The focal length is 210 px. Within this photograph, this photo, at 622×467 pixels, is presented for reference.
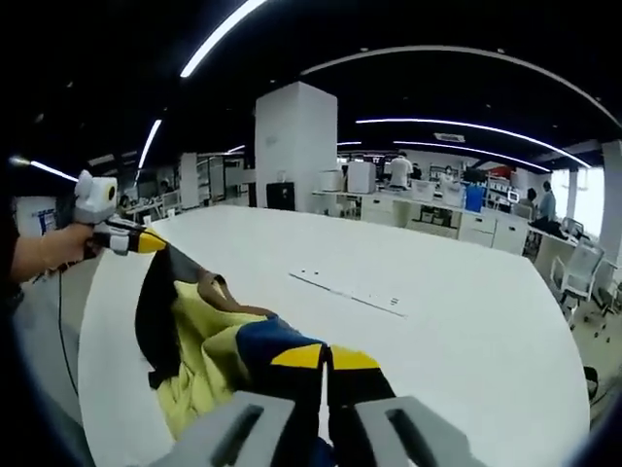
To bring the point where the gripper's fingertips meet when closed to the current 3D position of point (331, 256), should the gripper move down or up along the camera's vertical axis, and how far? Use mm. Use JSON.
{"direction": "up", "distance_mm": 37}

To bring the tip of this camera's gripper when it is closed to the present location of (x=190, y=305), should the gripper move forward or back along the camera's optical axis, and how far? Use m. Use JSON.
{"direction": "forward", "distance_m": 0.075}

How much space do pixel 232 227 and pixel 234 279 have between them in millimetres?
582

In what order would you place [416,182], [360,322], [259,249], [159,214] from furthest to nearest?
1. [159,214]
2. [416,182]
3. [259,249]
4. [360,322]

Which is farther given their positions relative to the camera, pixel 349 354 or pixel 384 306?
pixel 384 306

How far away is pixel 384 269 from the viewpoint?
516 millimetres

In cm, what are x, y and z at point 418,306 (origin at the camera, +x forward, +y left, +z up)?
(36.2, -19.2, -11.2)

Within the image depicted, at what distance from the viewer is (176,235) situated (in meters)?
0.846

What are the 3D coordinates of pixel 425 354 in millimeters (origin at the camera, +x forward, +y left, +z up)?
(248, -155, -156)

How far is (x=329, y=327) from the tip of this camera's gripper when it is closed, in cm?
20.7

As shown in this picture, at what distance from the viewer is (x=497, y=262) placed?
0.527 meters

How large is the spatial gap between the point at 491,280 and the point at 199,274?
66.7 centimetres

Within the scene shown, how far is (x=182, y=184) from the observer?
4.852 meters

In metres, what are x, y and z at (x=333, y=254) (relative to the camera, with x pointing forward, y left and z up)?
(0.614, -0.038, -0.013)

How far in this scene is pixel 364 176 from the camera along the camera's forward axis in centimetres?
227.2

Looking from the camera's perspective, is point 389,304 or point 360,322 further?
point 389,304

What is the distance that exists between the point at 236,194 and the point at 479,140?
7.711m

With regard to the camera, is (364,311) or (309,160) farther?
(309,160)

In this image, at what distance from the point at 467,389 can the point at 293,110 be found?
3.164 meters

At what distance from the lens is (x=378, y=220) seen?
89.01 inches

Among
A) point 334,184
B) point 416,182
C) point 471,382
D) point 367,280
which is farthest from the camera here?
point 334,184

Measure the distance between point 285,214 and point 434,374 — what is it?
1.132m

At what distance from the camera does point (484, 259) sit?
56.0 centimetres

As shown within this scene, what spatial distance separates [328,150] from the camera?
3.053 meters

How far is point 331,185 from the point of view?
253.2cm

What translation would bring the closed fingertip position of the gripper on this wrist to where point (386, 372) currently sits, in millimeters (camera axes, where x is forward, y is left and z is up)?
(101, -76, -108)

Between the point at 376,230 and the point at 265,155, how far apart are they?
8.802 ft
